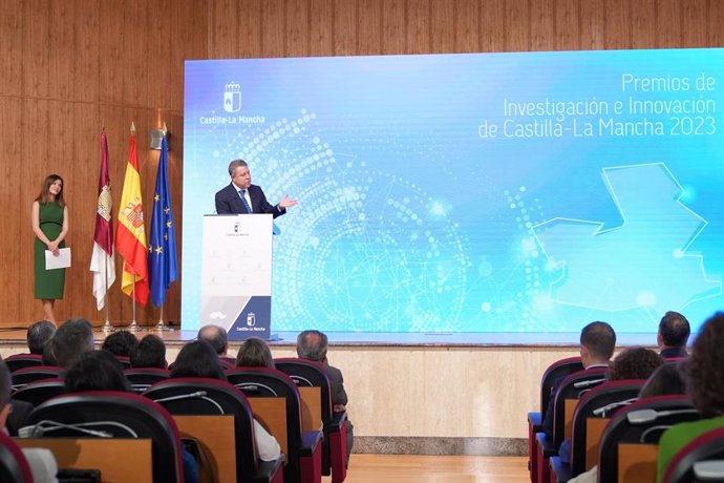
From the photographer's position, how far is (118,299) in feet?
31.1

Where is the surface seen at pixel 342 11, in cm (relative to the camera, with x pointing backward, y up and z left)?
(-935, 226, 19)

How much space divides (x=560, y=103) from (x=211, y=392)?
6.43 meters

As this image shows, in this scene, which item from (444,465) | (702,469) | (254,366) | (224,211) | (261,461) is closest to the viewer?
(702,469)

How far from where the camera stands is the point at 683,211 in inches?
334

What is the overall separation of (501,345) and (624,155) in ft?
9.00

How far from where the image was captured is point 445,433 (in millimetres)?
6746

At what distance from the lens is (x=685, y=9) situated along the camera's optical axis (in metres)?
9.11

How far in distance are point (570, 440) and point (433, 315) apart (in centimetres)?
551

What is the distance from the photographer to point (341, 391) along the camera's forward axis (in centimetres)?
509

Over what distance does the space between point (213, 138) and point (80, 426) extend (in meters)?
6.88

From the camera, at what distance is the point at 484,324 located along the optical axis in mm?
8617

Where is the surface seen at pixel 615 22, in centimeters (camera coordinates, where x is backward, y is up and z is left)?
(-911, 209, -242)

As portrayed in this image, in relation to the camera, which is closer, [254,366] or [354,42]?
[254,366]

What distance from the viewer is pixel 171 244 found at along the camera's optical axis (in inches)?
354

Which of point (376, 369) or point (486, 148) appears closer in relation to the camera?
point (376, 369)

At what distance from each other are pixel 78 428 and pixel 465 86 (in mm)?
6920

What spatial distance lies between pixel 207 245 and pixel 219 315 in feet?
1.63

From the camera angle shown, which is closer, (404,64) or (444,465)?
(444,465)

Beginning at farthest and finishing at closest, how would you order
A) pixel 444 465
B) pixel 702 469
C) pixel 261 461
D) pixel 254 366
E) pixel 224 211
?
pixel 224 211 > pixel 444 465 > pixel 254 366 > pixel 261 461 > pixel 702 469

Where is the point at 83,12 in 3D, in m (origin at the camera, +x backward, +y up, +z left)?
(-9.40, 2.26, 2.74)

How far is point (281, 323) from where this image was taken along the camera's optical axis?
8805mm

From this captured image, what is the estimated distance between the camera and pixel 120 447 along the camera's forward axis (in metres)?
2.20
